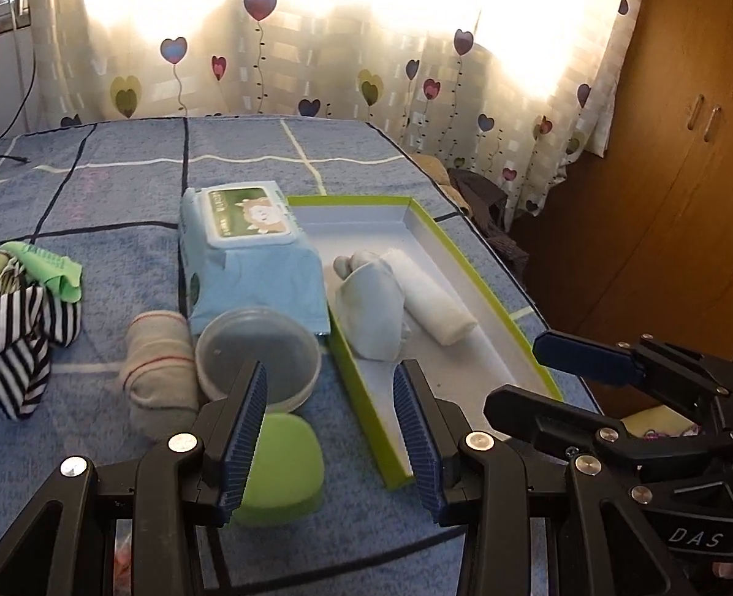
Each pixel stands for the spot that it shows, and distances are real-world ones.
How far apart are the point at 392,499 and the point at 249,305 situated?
0.512 feet

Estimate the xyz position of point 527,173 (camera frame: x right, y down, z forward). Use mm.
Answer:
(458, -337, 948)

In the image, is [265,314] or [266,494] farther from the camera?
[265,314]

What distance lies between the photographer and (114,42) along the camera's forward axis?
39.9 centimetres

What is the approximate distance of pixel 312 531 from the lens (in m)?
0.188

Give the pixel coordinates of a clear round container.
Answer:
(258, 353)

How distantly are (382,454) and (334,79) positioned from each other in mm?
680

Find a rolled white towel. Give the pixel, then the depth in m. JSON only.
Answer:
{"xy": [430, 301], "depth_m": 0.316}

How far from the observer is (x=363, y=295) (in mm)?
271

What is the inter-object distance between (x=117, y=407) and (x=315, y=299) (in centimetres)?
15.7

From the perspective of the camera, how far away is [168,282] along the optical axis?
28.4 centimetres

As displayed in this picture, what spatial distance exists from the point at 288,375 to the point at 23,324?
0.181 meters

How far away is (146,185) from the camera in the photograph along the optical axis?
370 mm

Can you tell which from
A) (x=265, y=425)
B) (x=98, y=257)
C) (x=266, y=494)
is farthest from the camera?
(x=98, y=257)

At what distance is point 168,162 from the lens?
16.29 inches

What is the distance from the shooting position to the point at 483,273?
15.67 inches

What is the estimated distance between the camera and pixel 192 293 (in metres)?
0.260

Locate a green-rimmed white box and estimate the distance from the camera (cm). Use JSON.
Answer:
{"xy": [513, 335], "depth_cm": 31.1}

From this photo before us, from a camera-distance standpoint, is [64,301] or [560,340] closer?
[560,340]

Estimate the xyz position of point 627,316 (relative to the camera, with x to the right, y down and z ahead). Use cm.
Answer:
(71.2, 6.2, 84.6)

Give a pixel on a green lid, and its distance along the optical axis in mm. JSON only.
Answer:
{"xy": [280, 470], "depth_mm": 157}
